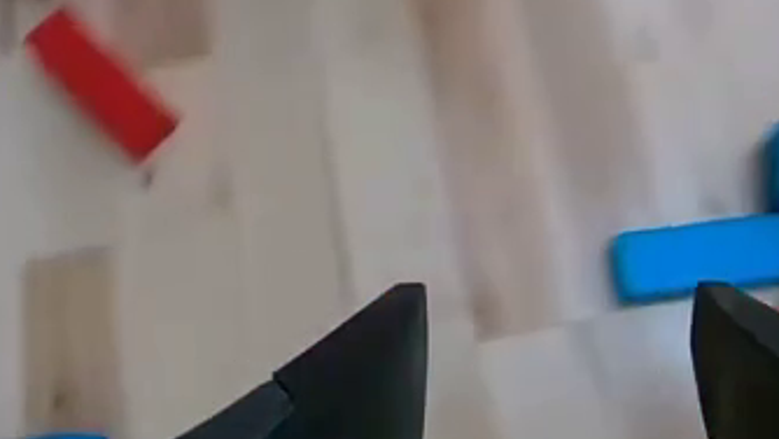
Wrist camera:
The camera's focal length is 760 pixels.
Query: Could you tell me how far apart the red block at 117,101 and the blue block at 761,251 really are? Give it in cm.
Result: Somewhere around 26.0 centimeters.
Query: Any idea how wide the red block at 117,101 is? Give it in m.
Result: Best guess: 0.024 meters.
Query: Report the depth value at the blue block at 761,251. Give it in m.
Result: Close to 0.272 meters.
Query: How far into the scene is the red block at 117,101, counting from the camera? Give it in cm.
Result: It's 31.0 centimeters away.
